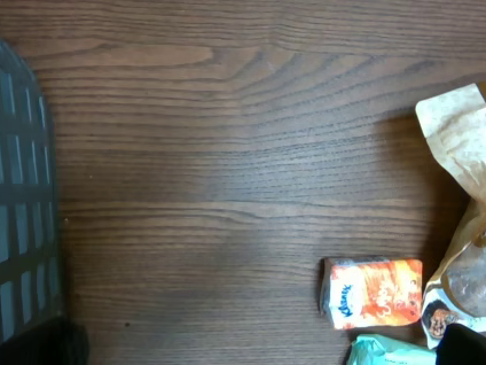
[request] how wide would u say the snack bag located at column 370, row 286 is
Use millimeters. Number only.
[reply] 53
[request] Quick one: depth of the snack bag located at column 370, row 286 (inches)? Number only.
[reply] 11.4
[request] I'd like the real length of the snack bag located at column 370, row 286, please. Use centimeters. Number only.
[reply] 7.8
